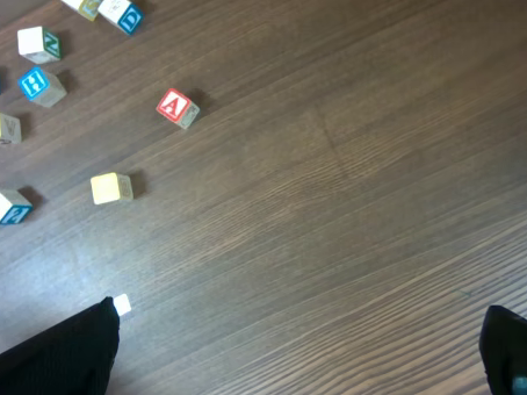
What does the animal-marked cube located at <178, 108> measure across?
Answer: 0.041 m
